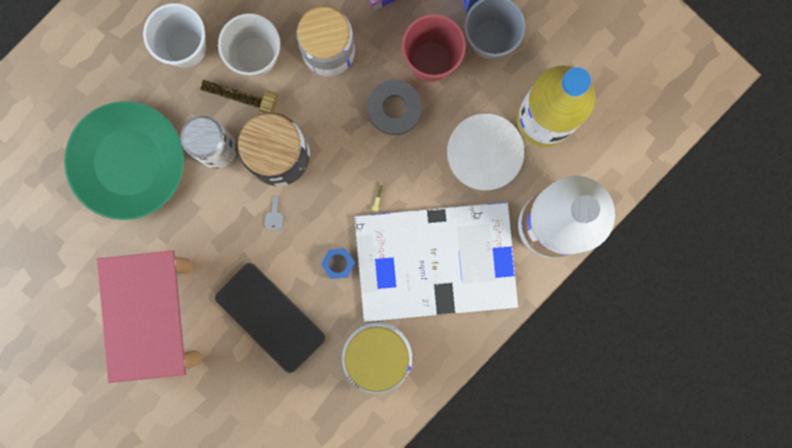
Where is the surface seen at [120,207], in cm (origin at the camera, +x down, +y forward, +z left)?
(-2.2, 166.8, 36.3)

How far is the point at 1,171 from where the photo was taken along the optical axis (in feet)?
5.530

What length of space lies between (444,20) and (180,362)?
21.12 inches

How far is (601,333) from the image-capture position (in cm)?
254.1

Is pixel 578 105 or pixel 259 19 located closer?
pixel 578 105

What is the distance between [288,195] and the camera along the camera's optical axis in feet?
5.524

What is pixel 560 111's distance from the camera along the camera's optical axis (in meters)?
1.469

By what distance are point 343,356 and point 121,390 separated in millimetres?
313

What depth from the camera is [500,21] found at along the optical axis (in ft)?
5.541

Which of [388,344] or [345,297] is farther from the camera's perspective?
[345,297]

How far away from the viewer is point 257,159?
5.095ft

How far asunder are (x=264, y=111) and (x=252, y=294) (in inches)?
9.48

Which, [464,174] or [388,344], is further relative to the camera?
[464,174]

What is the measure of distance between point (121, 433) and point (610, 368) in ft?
3.857

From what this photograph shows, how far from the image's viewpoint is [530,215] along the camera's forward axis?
152.6cm

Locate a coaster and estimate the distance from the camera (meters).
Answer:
[485, 151], 1.683 meters

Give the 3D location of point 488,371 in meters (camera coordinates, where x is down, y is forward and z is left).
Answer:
(0.294, 2.537, -0.186)

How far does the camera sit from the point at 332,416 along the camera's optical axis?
1.667 meters

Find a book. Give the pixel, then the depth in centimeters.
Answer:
[435, 261], 166.7 centimeters
